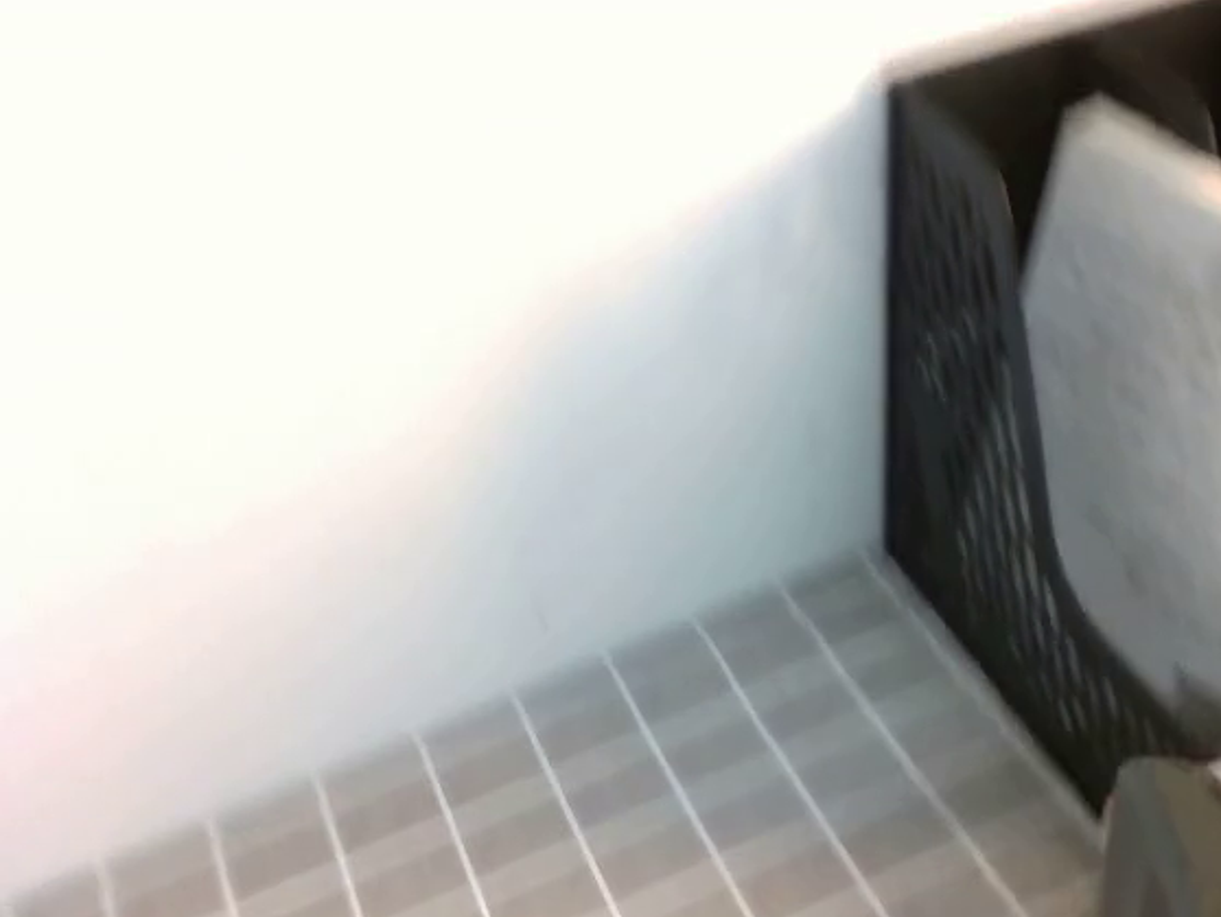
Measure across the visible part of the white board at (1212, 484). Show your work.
True span ≈ 21.5 cm
Edge pixels: (1212, 158), (1212, 697)
Apparent span = 697 - 158 = 539 px
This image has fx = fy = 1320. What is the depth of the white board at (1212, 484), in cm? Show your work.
Depth = focal length · true span / apparent span = 1320 · 21.5 / 539 = 52.7 cm
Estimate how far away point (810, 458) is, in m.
0.648
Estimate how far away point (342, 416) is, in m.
0.508
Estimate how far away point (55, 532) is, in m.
0.485
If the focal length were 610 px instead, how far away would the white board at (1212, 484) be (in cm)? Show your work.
Depth = focal length · true span / apparent span = 610 · 21.5 / 539 = 24.3 cm
